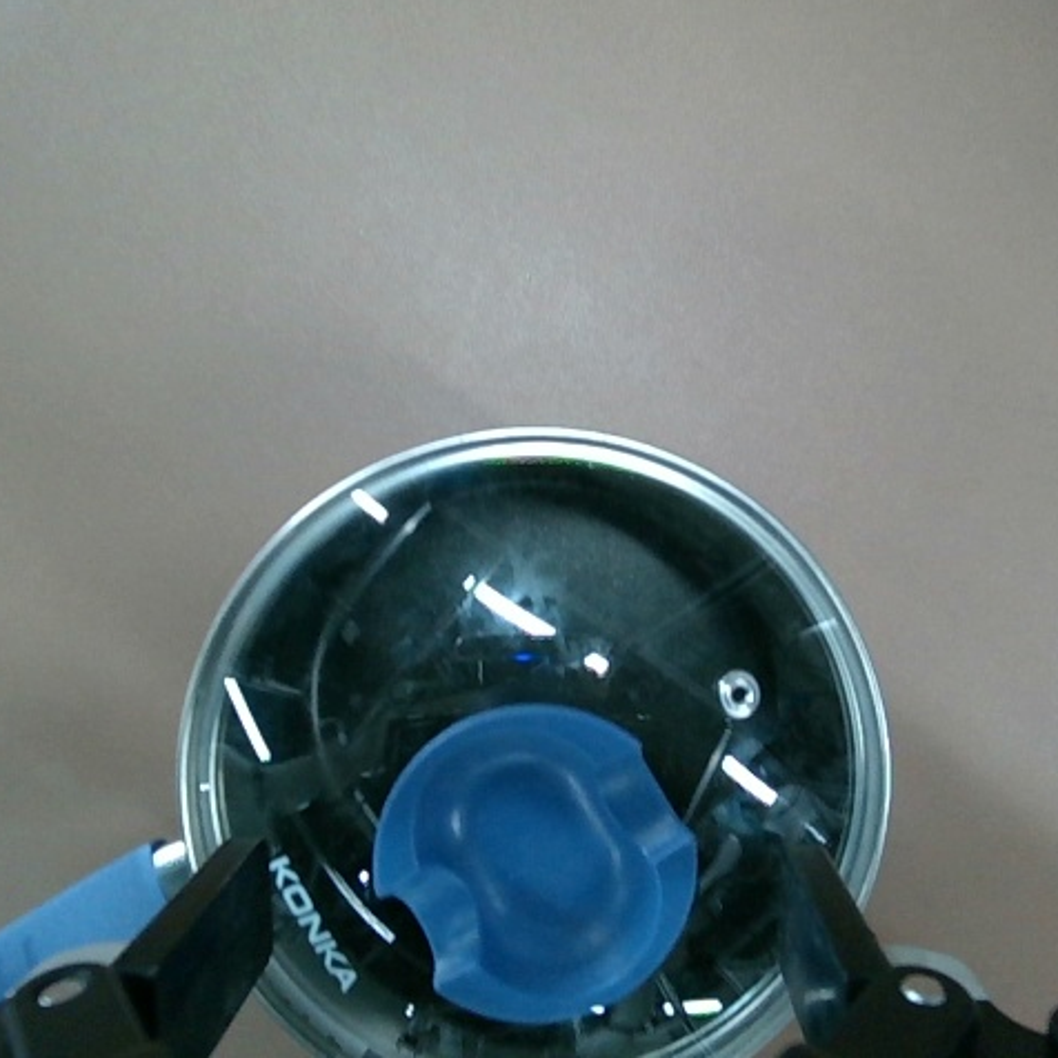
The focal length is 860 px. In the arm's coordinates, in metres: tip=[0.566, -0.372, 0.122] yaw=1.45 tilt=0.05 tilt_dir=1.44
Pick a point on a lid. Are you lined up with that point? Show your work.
Lid: pixel (494, 570)
Where the gripper would land: (528, 854)
Offset right in the picture ≈ -0.010 m
Offset up in the picture ≈ 0.044 m
Picture right, in the arm's axes = (cos(yaw), sin(yaw)) = (cos(1.45), sin(1.45)) = (0.121, 0.993)
Picture up, in the arm's axes = (-sin(yaw), cos(yaw)) = (-0.993, 0.121)
Move = offset right * picture right + offset up * picture up = -0.010 * (0.121, 0.993) + 0.044 * (-0.993, 0.121) = (-0.045, -0.005) m
Goal = tip + move = (0.566, -0.372) + (-0.045, -0.005) = (0.521, -0.377) m
Length of the move = sqrt((-0.045)^2 + (-0.005)^2) = 0.045 m
Lined up (within 0.02 m)? 0.045 >= 0.02, so no
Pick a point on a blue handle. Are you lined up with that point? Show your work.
Blue handle: pixel (114, 903)
Where the gripper would land: (528, 854)
Offset right in the picture ≈ -0.106 m
Offset up in the picture ≈ -0.033 m
Picture right, in the arm's axes = (cos(yaw), sin(yaw)) = (cos(1.45), sin(1.45)) = (0.121, 0.993)
Picture up, in the arm's axes = (-sin(yaw), cos(yaw)) = (-0.993, 0.121)
Move = offset right * picture right + offset up * picture up = -0.106 * (0.121, 0.993) + (-0.033) * (-0.993, 0.121) = (0.020, -0.109) m
Goal = tip + move = (0.566, -0.372) + (0.020, -0.109) = (0.586, -0.481) m
Length of the move = sqrt(0.020^2 + (-0.109)^2) = 0.111 m
Lined up (within 0.02 m)? 0.111 >= 0.02, so no
